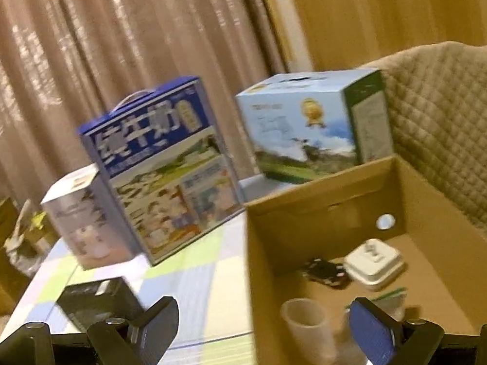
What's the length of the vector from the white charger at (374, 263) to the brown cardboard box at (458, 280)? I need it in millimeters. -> 115 millimeters
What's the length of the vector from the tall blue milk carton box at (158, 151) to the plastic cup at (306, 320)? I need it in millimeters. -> 380 millimeters
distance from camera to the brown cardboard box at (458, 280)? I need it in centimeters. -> 35.8 centimeters
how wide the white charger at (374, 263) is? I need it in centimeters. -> 6.4 centimeters
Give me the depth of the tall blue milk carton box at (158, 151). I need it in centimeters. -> 59.3 centimeters
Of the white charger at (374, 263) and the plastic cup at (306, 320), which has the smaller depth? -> the plastic cup
